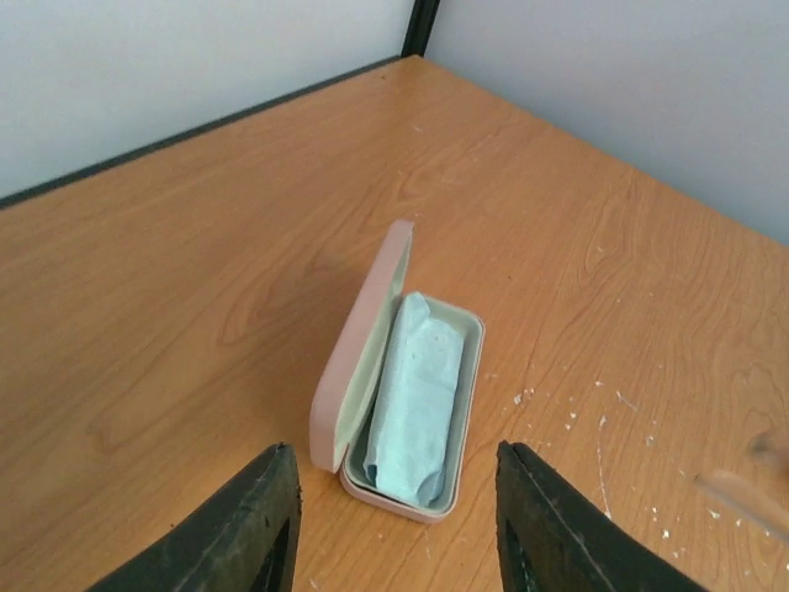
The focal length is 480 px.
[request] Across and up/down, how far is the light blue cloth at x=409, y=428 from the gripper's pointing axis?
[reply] You'd move 1 cm right and 13 cm down.
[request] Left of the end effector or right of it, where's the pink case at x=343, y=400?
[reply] Confirmed: left.
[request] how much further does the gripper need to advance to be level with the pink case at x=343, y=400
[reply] Something like 11 cm.
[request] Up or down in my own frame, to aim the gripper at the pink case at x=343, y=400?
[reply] Shift down.
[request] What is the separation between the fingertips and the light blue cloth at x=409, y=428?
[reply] My estimate: 22 cm.
